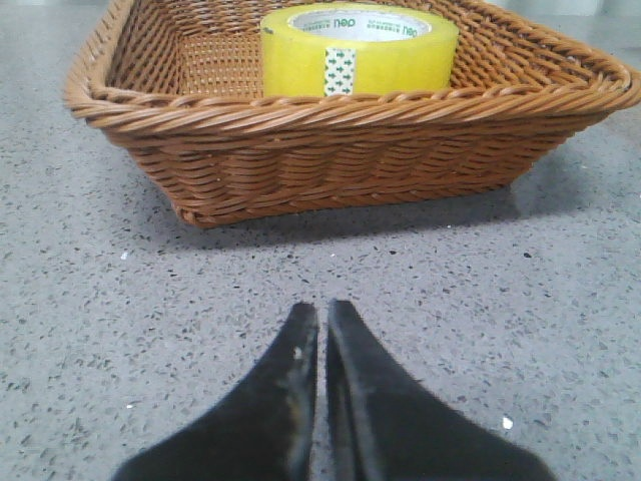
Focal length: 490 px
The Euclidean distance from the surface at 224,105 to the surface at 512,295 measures 0.130 m.
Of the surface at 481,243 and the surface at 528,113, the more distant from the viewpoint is the surface at 481,243.
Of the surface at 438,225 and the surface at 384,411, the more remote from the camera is the surface at 438,225.
